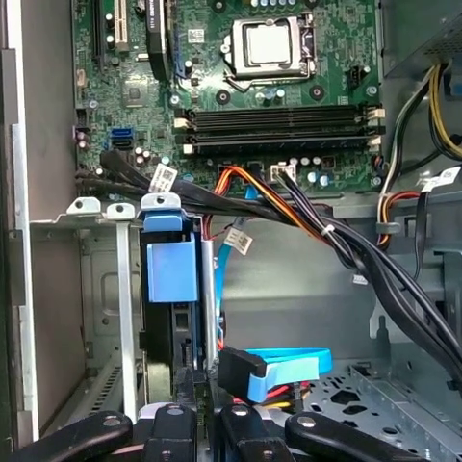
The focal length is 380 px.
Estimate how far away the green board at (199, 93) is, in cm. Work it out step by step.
Real size ≈ 24.3 cm
Opposite edges: (75, 93), (377, 93)
Apparent size = 377 - 75 = 302 px
Distance from the camera = focal length * real size / apparent size = 380 * 24.3 / 302 = 30.6 cm
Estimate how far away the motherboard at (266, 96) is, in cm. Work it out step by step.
Real size ≈ 24.4 cm
Opposite edges: (75, 96), (379, 96)
Apparent size = 379 - 75 = 304 px
Distance from the camera = focal length * real size / apparent size = 380 * 24.4 / 304 = 30.5 cm
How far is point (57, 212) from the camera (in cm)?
25.2
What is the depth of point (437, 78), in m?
0.284
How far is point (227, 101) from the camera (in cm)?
30.4
